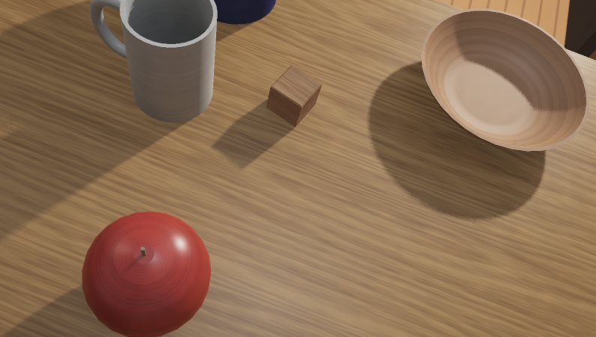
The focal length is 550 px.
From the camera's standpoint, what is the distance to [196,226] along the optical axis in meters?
0.417

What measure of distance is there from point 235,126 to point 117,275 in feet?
0.604

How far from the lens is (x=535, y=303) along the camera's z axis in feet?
1.428

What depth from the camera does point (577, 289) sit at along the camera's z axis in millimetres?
448

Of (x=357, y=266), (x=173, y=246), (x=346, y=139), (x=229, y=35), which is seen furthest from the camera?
(x=229, y=35)

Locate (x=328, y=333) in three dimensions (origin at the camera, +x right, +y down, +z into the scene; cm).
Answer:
(2.2, 12.0, 39.6)

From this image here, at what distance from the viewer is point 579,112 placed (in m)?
0.500

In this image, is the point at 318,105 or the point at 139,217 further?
the point at 318,105

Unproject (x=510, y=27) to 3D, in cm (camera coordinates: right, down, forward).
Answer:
(21.0, -14.0, 54.5)

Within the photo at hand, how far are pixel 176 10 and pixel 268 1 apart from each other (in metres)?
0.112

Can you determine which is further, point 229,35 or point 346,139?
point 229,35

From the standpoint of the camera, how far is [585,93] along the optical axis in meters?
0.508

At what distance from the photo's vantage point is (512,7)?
1.814 m

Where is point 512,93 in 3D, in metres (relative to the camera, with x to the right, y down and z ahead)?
(0.208, -0.072, 0.532)

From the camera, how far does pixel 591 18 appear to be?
163.7cm

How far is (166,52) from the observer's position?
380mm

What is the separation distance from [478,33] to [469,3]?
1.360 metres

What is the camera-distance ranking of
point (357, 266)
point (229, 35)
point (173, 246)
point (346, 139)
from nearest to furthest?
point (173, 246), point (357, 266), point (346, 139), point (229, 35)

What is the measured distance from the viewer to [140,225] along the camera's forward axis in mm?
337

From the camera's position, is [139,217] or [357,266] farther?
[357,266]

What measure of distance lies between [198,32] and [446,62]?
0.790 feet

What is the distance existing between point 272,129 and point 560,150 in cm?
27.1

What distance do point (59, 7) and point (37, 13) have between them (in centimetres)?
1.9
